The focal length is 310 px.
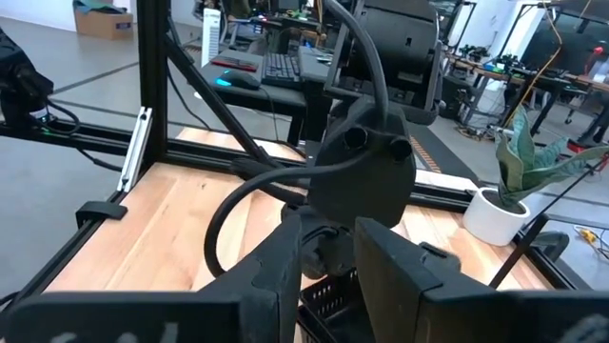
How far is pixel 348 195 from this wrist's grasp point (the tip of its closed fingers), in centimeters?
7.8

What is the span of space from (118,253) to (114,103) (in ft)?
9.346

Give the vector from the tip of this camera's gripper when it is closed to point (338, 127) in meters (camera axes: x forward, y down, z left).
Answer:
(0.073, -0.046, -0.011)

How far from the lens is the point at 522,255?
0.572 m

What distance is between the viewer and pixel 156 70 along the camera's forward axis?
508mm

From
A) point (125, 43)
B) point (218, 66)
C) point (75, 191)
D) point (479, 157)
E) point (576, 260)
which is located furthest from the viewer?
point (125, 43)

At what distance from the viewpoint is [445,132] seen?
3946 mm

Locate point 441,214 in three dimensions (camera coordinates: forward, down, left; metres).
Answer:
(0.637, 0.086, -0.289)

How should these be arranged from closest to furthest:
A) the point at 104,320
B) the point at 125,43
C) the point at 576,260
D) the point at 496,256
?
the point at 104,320, the point at 496,256, the point at 576,260, the point at 125,43

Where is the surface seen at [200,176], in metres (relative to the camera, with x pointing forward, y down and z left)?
(0.576, 0.006, 0.190)

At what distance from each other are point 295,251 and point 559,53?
4856 millimetres

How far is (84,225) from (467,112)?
4.823 metres

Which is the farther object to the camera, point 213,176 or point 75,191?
point 75,191

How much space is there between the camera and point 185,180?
1.827 ft

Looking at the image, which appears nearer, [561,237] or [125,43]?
[561,237]

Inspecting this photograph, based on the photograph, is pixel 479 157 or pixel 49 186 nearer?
pixel 49 186

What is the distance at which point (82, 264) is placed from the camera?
0.365 meters

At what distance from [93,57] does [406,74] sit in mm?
4520

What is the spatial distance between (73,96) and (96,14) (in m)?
2.351

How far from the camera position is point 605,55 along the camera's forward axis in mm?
3428

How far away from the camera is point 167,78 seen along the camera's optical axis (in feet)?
1.736

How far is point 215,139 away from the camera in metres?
0.708

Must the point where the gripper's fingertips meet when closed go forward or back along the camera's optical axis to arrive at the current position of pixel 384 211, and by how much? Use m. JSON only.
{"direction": "forward", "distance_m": 0.078}

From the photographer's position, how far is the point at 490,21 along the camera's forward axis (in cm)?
461.4

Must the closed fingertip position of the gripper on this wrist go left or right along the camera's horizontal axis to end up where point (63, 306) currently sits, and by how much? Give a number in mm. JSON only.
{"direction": "left", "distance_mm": 37}

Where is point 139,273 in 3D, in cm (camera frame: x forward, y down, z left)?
(36.9, 12.2, 19.7)
